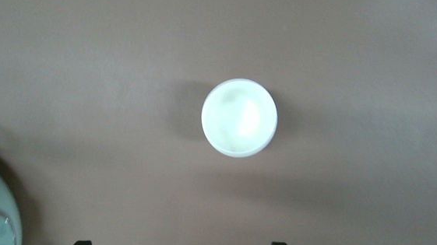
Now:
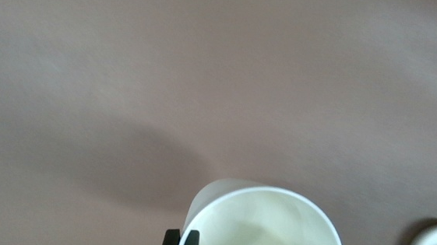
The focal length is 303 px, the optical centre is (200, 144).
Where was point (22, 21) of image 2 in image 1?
[206, 74]
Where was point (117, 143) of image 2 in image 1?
[284, 145]
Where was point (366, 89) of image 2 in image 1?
out of view
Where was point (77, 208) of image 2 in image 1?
[263, 195]
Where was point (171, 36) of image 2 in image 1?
[311, 62]
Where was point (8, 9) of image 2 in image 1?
[194, 68]
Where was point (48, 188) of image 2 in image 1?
[241, 185]
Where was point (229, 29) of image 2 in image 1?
[352, 49]
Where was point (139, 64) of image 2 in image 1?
[292, 87]
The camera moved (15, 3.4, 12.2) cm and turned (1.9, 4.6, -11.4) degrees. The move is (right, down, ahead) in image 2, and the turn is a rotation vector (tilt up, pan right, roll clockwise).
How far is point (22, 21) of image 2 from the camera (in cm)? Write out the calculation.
Same point in image 1: (206, 74)
Lens distortion: small
Without the rotation = (206, 74) rotated by (-1.9, -4.6, 11.4) degrees = (194, 85)
Disparity in x = 194 − 22 = 172 px
Pixels from centre = 194 − 200 = -6 px
Depth = (focal length × move right − pixels from centre × move ahead) / disparity = (303 × 15 − (-6) × 12.2) / 172 = (4545 − (-73.2)) / 172 = 4618.2 / 172 = 26.8 cm
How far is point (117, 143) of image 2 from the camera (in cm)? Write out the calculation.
Same point in image 1: (284, 145)
Lens distortion: small
Without the rotation = (284, 145) rotated by (-1.9, -4.6, 11.4) degrees = (256, 169)
Disparity in x = 256 − 117 = 139 px
Pixels from centre = 256 − 200 = 56 px
Depth = (focal length × move right − pixels from centre × move ahead) / disparity = (303 × 15 − 56 × 12.2) / 139 = (4545 − 683.2) / 139 = 3861.8 / 139 = 27.8 cm
